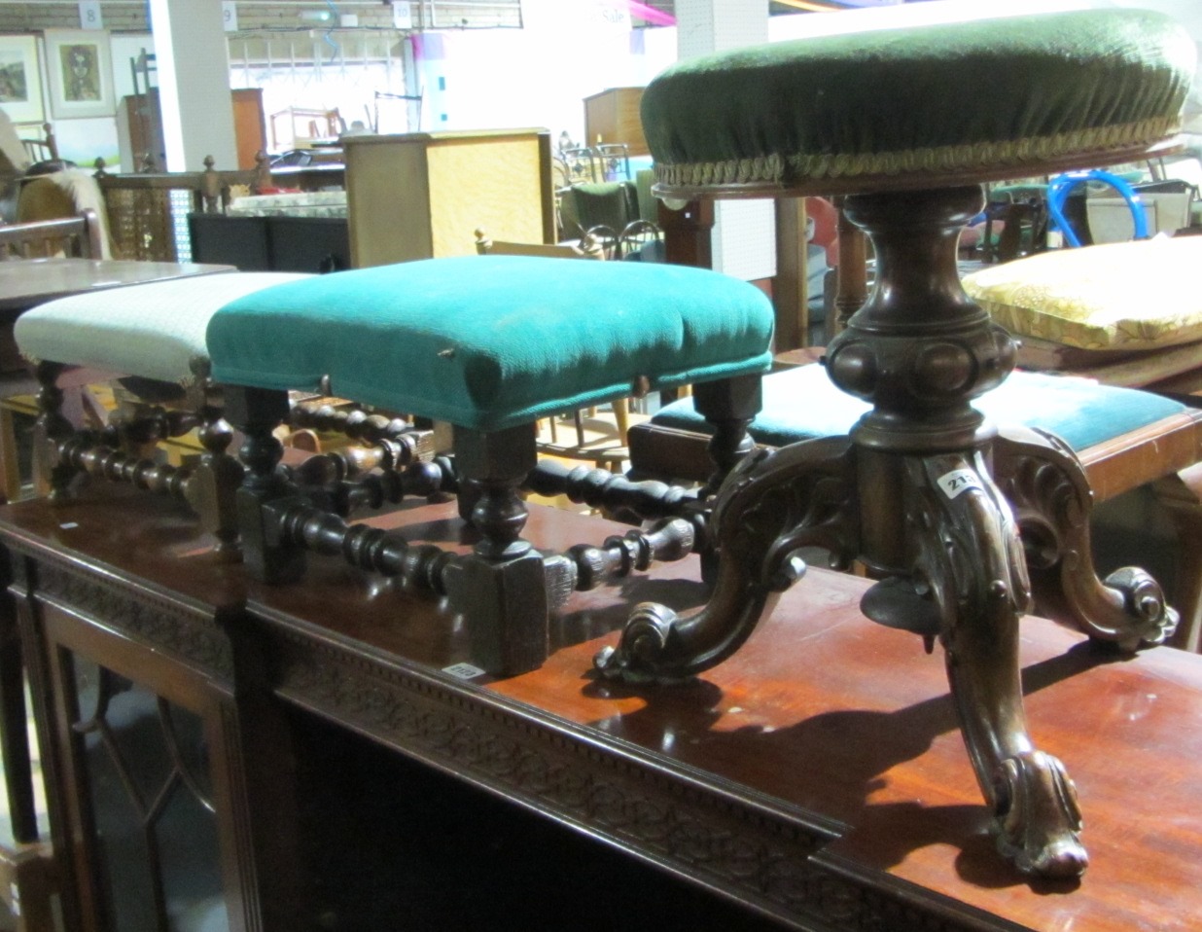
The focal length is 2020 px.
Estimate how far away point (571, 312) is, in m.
1.622
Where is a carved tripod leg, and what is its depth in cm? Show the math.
Location: (988, 655)
Edges: (941, 456), (1045, 875)
Apparent size = √((1045 - 941)² + (875 - 456)²) = 432 px
Physical size ≈ 30.3 cm
Distance = focal length · physical size / apparent size = 2020 · 30.3 / 432 = 141.7 cm
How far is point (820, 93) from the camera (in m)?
1.326
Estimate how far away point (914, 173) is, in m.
1.330
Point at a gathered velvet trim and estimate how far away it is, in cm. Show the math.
Location: (918, 158)
Edges: (658, 179), (1178, 128)
Apparent size = √((1178 - 658)² + (179 - 128)²) = 522 px
Physical size ≈ 34.6 cm
Distance = focal length · physical size / apparent size = 2020 · 34.6 / 522 = 133.9 cm
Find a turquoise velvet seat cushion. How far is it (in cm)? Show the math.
Location: (495, 334)
Edges: (207, 338), (769, 329)
Apparent size = √((769 - 207)² + (338 - 329)²) = 562 px
Physical size ≈ 46.9 cm
Distance = focal length · physical size / apparent size = 2020 · 46.9 / 562 = 168.6 cm
